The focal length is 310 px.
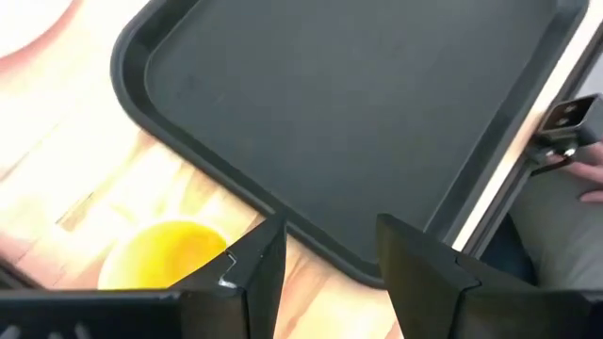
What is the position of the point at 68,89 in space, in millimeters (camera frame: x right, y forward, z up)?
(-211, 269, 74)

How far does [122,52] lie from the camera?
0.886 ft

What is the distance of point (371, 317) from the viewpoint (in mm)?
296

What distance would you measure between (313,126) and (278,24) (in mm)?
111

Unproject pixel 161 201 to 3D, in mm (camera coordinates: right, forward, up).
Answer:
(-128, 273, -26)

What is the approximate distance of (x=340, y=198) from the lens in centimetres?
29.8

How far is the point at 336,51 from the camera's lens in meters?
0.320

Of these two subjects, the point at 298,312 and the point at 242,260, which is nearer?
the point at 242,260

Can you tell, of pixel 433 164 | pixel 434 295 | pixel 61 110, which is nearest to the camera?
pixel 434 295

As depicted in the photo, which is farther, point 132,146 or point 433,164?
point 433,164

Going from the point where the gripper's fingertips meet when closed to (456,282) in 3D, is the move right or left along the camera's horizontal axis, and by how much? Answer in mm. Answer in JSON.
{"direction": "right", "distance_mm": 20}

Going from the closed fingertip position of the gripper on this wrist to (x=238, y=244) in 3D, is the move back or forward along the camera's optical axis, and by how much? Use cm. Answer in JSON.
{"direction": "back", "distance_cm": 3.1}

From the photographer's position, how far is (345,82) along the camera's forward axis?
31.9cm

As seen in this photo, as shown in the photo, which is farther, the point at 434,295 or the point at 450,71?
the point at 450,71

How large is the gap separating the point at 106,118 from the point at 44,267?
134 mm

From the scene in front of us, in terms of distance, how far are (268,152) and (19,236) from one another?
221 millimetres

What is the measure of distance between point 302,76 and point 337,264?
0.186 metres

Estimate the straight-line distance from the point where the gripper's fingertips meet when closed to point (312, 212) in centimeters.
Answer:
18.1

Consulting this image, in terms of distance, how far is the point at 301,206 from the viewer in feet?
0.947

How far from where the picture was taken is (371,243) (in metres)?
0.297

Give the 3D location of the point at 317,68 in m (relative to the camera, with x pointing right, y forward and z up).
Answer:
(0.013, 0.314, 0.107)

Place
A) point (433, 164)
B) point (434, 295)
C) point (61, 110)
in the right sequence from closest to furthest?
point (434, 295) → point (61, 110) → point (433, 164)

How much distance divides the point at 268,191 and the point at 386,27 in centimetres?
22.2

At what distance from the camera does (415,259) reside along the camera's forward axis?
0.247 ft

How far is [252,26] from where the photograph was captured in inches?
11.93

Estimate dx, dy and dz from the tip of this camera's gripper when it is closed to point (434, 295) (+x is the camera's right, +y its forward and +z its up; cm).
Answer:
(1.9, -4.3, -0.8)

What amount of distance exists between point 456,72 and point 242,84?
0.787ft
